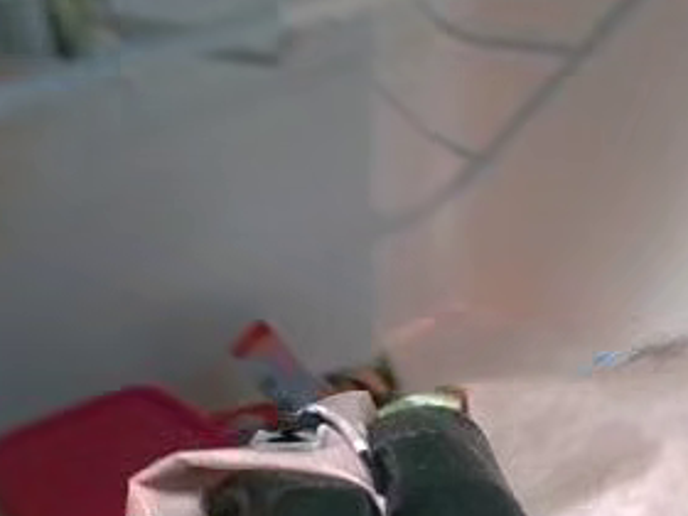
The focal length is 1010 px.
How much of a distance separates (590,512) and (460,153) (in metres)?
0.361

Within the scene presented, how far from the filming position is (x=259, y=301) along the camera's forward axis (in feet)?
1.257

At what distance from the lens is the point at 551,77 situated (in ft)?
1.390

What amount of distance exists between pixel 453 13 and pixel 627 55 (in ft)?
0.237

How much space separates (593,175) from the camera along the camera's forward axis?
0.427 metres

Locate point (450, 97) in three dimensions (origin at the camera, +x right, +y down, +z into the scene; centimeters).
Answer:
(4.6, -6.9, 44.3)

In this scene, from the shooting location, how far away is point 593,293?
445 millimetres

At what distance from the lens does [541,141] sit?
17.24 inches

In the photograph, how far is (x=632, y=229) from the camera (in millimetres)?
424

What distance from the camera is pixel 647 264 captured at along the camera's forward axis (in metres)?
0.425

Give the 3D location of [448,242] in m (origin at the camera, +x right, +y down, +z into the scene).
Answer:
(0.048, -0.007, 0.468)

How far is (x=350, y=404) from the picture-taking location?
102 millimetres

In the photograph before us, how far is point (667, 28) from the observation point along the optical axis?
0.387 meters

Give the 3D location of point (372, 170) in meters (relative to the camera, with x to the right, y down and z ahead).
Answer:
(0.011, -0.035, 0.422)

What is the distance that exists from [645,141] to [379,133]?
0.105 m
